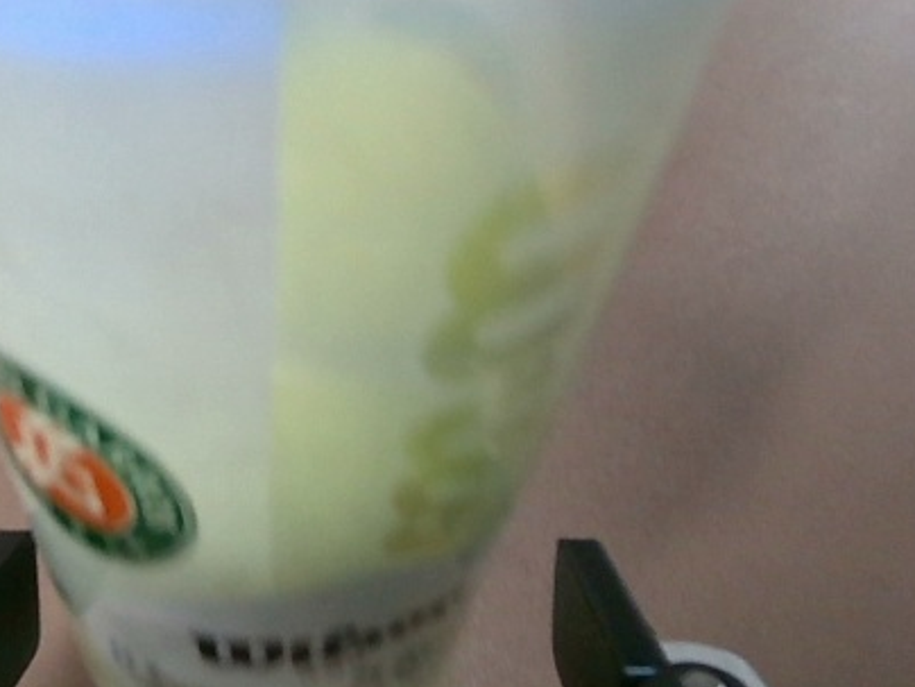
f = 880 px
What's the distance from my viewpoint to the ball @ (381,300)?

3.0 in

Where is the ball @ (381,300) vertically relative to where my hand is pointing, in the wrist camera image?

up by 2.6 in

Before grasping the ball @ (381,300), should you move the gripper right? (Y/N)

Y

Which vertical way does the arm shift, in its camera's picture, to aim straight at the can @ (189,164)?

up

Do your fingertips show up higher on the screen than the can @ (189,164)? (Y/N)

N

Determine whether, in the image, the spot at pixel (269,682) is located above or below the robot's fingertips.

below

